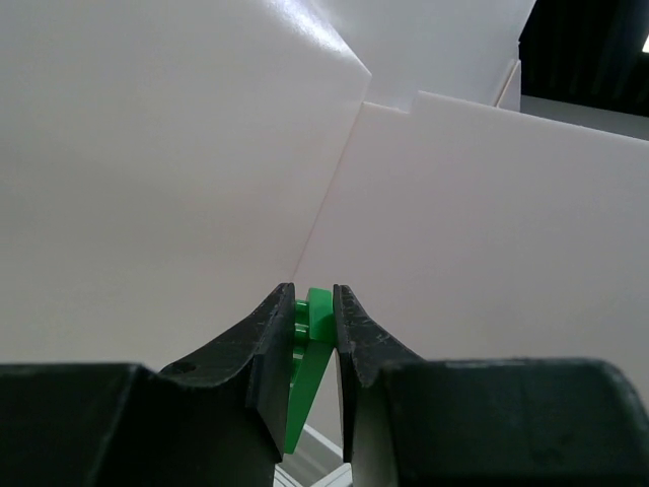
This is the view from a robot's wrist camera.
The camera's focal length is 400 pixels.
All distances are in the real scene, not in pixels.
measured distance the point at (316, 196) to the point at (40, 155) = 14.6 in
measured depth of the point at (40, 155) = 11.1 in
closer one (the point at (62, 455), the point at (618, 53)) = the point at (62, 455)
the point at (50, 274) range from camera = 12.5 in
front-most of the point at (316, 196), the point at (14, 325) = the point at (14, 325)
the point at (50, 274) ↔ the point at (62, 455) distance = 13.9 in
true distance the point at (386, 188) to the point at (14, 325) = 17.8 in
